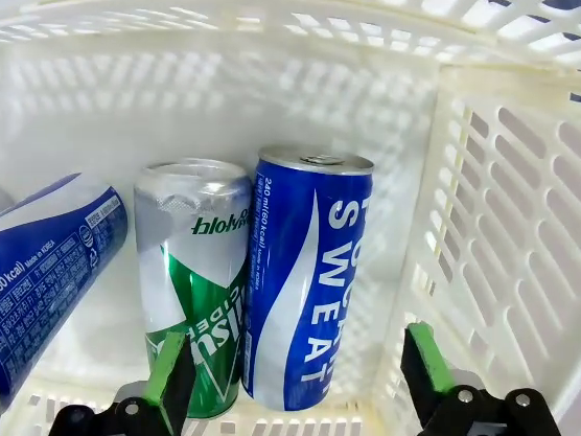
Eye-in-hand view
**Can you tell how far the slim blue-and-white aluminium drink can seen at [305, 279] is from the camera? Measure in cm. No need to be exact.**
15 cm

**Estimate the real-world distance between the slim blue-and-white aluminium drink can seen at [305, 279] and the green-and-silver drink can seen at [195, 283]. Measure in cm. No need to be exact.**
5 cm

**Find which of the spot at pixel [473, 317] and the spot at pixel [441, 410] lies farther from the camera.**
the spot at pixel [473, 317]

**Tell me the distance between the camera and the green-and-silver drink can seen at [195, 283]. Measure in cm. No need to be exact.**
15 cm

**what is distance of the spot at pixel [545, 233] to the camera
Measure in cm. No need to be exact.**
11 cm

